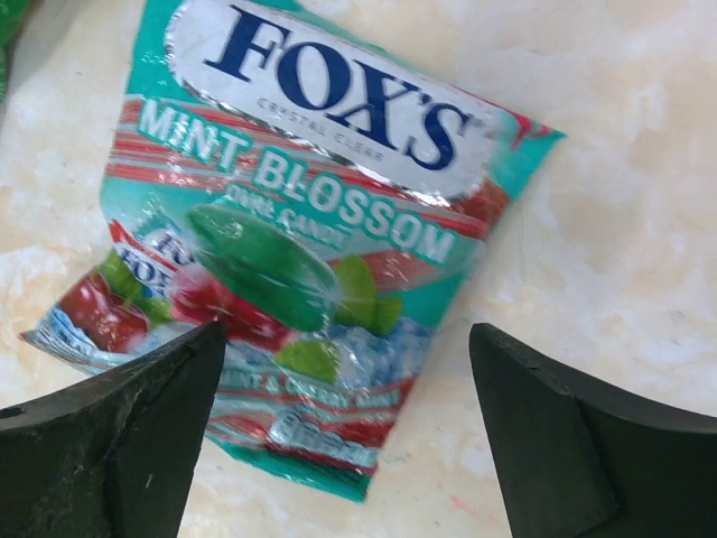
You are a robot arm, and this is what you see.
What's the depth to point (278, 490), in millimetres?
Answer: approximately 182 millimetres
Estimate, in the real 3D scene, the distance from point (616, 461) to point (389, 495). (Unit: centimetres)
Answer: approximately 12.9 centimetres
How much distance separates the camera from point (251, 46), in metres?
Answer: approximately 0.121 metres
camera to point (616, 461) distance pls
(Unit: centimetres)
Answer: approximately 7.0 centimetres
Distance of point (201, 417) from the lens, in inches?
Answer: approximately 5.1 inches
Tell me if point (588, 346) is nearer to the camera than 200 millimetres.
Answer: yes
